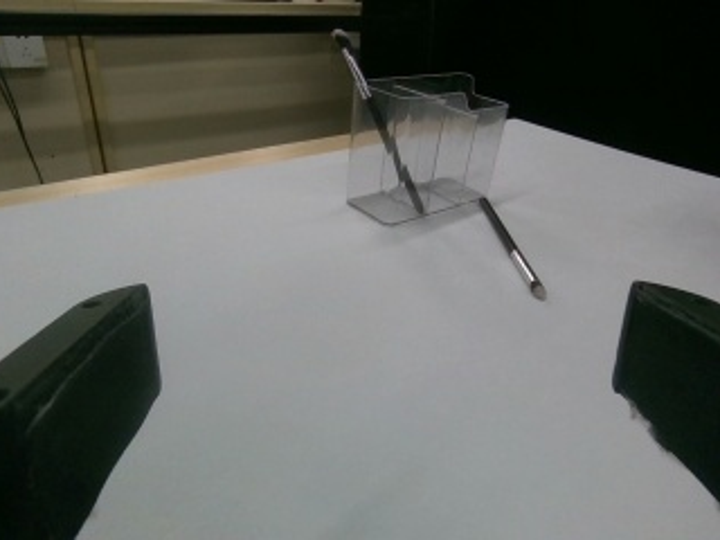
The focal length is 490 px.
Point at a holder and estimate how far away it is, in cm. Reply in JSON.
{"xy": [444, 120], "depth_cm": 36.5}
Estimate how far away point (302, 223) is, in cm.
38.2
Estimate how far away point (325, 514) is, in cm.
18.1
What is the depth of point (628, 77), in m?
0.858
